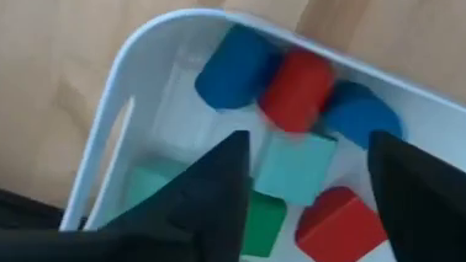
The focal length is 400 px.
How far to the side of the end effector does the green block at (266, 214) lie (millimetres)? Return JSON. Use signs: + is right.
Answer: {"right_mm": -11}
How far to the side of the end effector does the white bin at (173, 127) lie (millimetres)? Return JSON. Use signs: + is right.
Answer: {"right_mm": -57}
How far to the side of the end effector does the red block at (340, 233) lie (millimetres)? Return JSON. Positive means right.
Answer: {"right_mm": 24}
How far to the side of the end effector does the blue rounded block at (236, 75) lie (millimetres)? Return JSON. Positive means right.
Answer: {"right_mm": -24}
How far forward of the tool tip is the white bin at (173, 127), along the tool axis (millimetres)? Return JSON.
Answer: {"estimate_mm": 80}
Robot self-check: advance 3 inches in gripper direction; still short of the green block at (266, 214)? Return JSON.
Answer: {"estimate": false}
